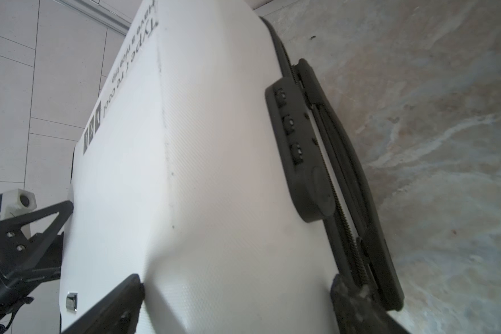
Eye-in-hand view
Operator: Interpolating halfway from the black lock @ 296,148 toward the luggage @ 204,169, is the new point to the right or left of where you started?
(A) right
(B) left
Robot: (B)
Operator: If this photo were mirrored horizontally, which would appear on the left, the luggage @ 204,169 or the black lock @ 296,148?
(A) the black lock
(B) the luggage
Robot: (A)
